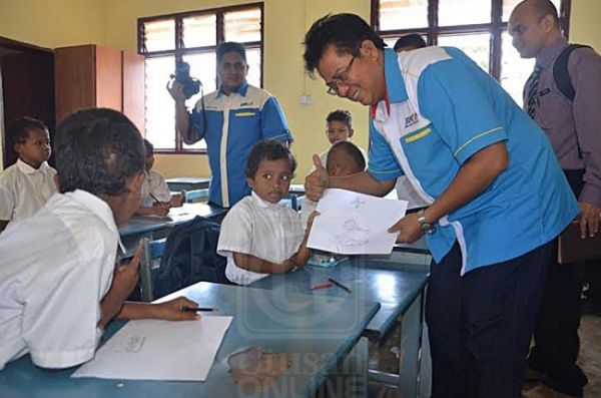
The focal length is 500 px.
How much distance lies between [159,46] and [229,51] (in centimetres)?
432

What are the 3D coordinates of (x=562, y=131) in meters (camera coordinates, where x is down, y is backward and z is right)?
(-0.28, -2.08, 1.08)

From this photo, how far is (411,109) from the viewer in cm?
127

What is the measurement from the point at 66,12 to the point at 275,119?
15.5 feet

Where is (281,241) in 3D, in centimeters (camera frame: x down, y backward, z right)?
(15, -184, -7)

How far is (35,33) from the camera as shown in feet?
19.6

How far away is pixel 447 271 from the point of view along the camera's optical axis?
4.61 feet

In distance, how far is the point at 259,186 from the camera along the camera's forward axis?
6.08 feet

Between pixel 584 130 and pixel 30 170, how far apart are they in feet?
10.1

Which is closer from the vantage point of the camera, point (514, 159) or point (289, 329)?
point (289, 329)

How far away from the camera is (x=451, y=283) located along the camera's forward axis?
4.59ft

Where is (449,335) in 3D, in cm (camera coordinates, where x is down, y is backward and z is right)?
(39, -143, 42)

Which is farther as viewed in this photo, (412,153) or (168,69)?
(168,69)

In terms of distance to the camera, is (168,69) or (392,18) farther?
(168,69)

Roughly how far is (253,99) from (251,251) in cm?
154

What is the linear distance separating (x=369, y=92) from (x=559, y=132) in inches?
46.9

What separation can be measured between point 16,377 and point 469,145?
970mm

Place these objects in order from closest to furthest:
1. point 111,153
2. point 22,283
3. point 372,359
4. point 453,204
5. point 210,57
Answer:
point 22,283 → point 111,153 → point 453,204 → point 372,359 → point 210,57

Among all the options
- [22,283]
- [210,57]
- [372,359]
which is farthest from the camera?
[210,57]

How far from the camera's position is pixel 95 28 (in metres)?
6.90

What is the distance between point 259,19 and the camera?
611cm

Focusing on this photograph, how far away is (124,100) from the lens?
20.6 feet

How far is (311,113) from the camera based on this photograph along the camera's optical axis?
231 inches
